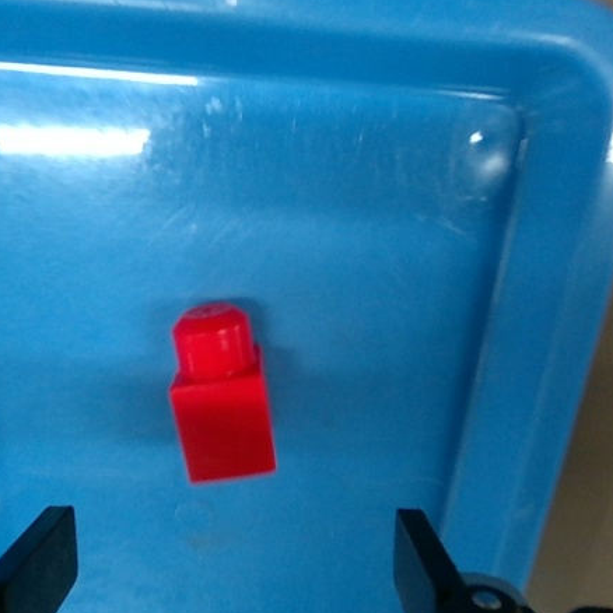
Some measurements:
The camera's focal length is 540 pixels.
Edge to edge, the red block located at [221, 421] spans 0.033 m.
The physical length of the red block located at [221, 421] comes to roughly 0.063 m.
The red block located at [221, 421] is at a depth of 0.187 m.
